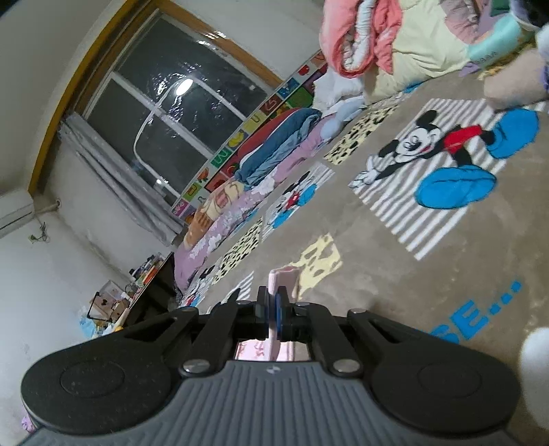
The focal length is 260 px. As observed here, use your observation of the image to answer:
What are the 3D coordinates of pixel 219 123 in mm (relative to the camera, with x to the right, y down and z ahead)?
(-384, -789, 1737)

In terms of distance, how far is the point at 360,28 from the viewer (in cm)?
61.2

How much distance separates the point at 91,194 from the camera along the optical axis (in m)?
1.953

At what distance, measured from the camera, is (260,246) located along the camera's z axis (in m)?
0.734

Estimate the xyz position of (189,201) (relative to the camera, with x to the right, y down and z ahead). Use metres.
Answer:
(-0.645, -0.225, 1.916)

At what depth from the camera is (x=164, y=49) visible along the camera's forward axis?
153.2cm

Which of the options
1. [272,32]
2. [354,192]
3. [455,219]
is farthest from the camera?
[272,32]

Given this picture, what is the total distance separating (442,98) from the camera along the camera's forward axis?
0.398 metres

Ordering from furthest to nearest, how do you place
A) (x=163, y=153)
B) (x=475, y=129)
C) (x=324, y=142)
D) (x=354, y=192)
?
(x=163, y=153)
(x=324, y=142)
(x=354, y=192)
(x=475, y=129)

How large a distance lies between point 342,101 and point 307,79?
22.22 inches

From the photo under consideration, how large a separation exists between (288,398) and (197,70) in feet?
6.793

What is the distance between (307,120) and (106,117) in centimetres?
174.2

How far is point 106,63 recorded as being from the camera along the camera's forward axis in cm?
150.9

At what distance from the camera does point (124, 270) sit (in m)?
2.245

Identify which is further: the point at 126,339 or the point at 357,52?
the point at 357,52

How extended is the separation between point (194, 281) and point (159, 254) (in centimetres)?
99.3

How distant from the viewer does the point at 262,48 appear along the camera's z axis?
1497 millimetres

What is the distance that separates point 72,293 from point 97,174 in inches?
41.18

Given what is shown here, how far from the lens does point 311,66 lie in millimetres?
1493

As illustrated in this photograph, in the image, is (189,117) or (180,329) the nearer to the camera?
(180,329)

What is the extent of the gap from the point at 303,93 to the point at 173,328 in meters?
1.811

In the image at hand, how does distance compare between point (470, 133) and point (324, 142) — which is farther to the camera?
point (324, 142)

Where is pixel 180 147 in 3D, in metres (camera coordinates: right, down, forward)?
(-0.701, -0.640, 1.813)
